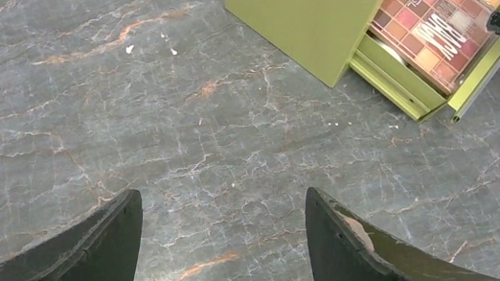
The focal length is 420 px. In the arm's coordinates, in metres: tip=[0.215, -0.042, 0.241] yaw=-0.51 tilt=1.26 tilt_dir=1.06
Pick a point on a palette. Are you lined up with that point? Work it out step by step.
Palette: at (431, 18)
Where the gripper would land if lowered vertically: (221, 265)
Error right in the picture ≈ 0.193 m
Error up in the picture ≈ 0.211 m
Picture right, in the arm's axes = (cos(yaw), sin(yaw)) = (cos(-0.51), sin(-0.51)) = (0.873, -0.488)
Picture up, in the arm's axes = (-sin(yaw), cos(yaw)) = (0.488, 0.873)
Move = error right · picture right + error up · picture up = 0.193 · (0.873, -0.488) + 0.211 · (0.488, 0.873) = (0.271, 0.090) m
New position = tip + move = (0.215, -0.042) + (0.271, 0.090) = (0.486, 0.048) m
Distance to move = √(0.271² + 0.090²) = 0.286 m
Lined up (within 0.02 m)? 0.286 ≥ 0.02, so no
